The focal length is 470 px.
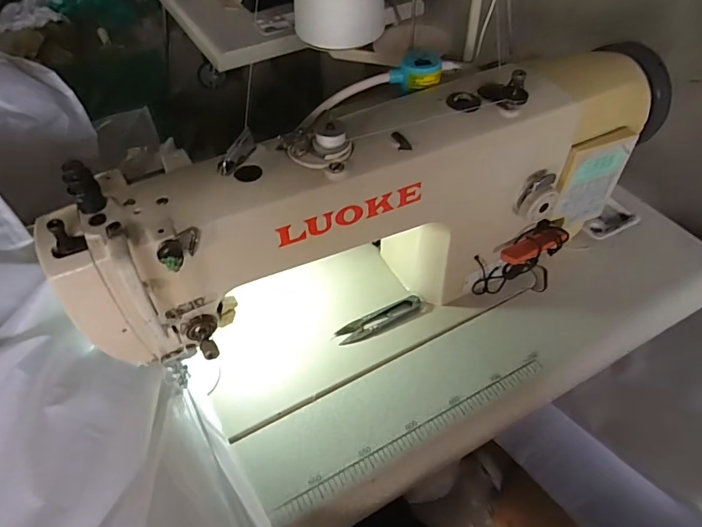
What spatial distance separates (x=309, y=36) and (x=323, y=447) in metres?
0.669

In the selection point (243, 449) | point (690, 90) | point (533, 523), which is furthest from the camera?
point (533, 523)

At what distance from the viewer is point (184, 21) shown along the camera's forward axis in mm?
1182

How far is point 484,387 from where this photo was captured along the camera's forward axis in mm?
477

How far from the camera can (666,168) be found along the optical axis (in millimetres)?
955

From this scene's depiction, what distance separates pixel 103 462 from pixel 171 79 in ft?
6.938

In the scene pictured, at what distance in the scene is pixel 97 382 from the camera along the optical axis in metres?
0.433

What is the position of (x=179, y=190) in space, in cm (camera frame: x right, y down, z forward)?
(-12.4, -5.3, 34.4)

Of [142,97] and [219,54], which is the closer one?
[219,54]

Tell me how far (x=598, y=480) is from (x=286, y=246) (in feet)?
1.759

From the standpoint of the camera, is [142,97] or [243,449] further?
[142,97]

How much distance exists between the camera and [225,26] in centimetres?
109.9

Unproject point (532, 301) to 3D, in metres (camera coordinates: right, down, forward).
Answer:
(0.210, 0.044, 0.549)

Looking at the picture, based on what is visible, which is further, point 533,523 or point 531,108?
point 533,523

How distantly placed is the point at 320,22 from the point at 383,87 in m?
0.396

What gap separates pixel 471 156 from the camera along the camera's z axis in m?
0.406

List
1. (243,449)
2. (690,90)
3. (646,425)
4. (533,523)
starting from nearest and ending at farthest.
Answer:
(243,449) → (646,425) → (690,90) → (533,523)

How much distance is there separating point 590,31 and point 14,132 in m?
1.293

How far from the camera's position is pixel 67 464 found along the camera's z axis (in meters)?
0.384

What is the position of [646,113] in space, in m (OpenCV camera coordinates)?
(0.306, -0.154, 0.490)

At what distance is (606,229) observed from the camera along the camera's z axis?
62.7 centimetres

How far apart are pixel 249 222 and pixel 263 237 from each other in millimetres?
17

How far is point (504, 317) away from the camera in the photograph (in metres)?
0.534
